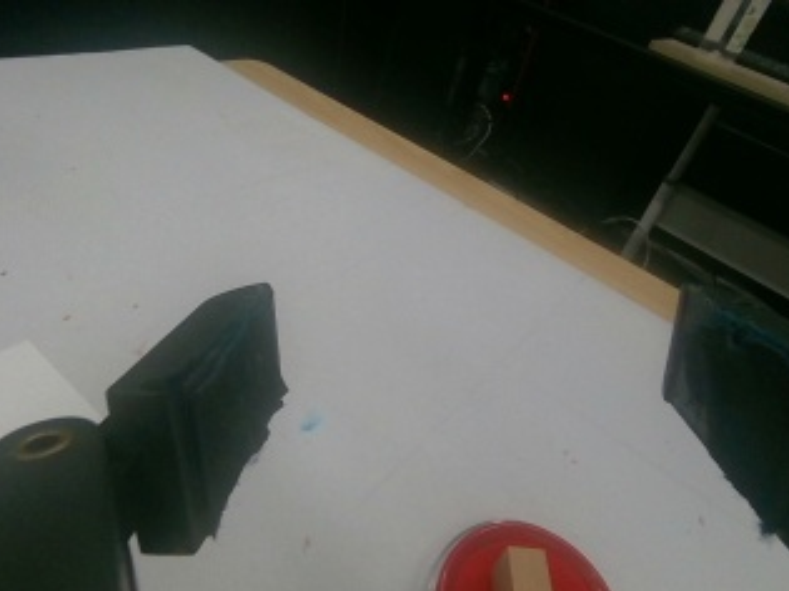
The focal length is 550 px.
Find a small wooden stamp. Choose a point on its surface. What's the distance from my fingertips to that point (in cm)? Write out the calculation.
Where the fingertips would meet: at (473, 332), depth ≈ 11.2 cm
Small wooden stamp: at (524, 577), depth ≈ 19.3 cm
Ahead = object depth − fingertip depth = 19.3 − 11.2 = 8.1 cm
Right of the fingertips ≈ 2.5 cm
Down from the fingertips ≈ 9.2 cm
Distance = √(ahead² + right² + down²) = √(8.1² + 2.5² + 9.2²) = 12.5 cm
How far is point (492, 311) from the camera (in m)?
0.372
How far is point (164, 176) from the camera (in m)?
0.400
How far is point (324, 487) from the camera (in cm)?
24.2
